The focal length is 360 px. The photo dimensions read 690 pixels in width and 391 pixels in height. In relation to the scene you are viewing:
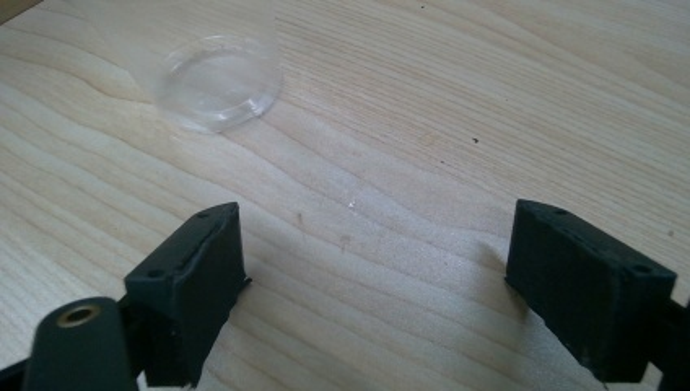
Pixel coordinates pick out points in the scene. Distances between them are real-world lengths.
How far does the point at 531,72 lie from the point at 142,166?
0.497 ft

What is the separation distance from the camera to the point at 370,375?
8.9 cm

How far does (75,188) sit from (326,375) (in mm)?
101

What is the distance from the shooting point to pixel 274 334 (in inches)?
3.70

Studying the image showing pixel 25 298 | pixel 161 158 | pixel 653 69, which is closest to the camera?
pixel 25 298

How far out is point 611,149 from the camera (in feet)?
0.404

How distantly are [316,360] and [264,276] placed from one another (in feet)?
0.090

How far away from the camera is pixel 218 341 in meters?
0.092

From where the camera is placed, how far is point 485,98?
135 mm

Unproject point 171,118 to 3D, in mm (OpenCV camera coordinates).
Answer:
(-64, -28, 130)

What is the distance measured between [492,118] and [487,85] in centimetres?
1.7

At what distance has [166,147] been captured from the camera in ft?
0.408

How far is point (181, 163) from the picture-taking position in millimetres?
121

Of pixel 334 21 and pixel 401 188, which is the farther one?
pixel 334 21

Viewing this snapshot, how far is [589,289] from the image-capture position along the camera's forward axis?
0.065 m

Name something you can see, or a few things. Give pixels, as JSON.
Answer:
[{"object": "clear plastic cup", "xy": [220, 80]}]

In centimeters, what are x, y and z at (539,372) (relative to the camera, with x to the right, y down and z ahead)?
(5.0, 4.5, 8.9)

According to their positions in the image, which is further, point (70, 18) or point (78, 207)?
point (70, 18)
